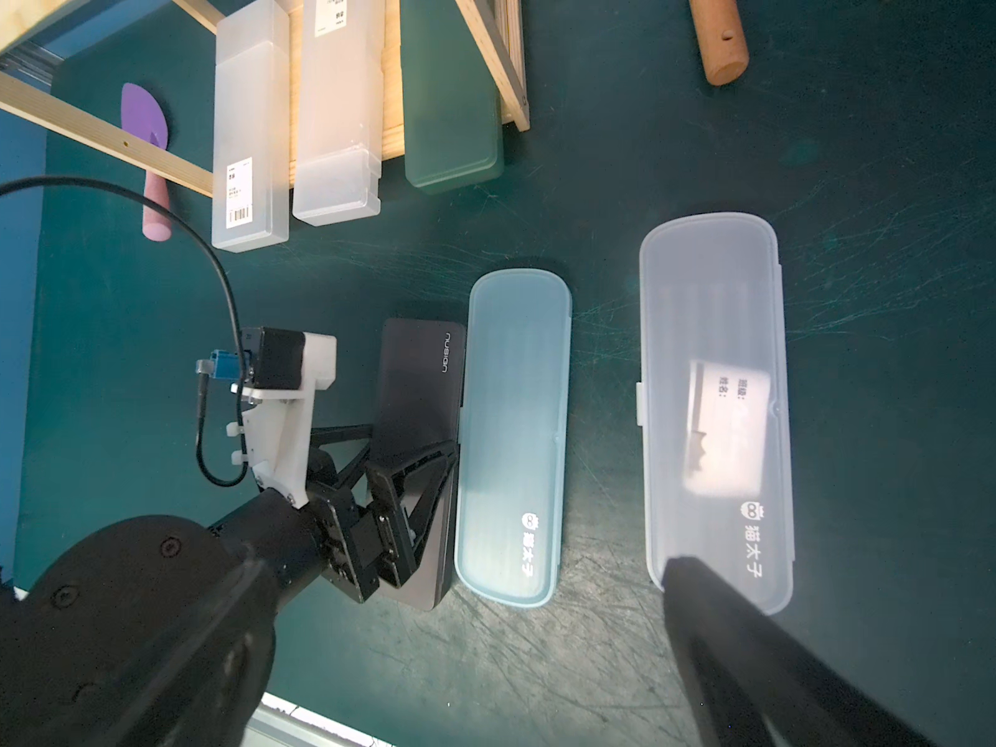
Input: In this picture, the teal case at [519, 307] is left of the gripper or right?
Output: right
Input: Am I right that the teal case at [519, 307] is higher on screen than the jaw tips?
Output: yes
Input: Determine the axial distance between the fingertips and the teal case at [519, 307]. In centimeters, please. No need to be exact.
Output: roughly 22 cm
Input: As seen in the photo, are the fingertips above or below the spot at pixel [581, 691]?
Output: above
